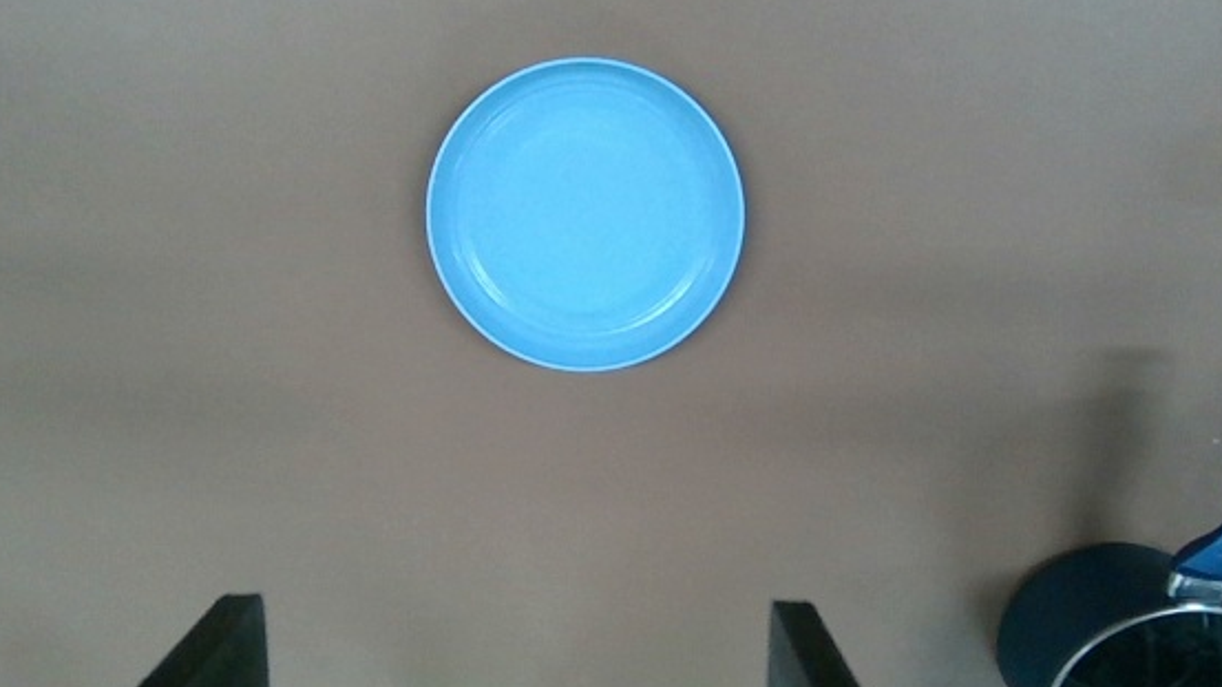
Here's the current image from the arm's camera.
Can I get the width of the blue plate in centimetres? Leave out the unit.
20.2
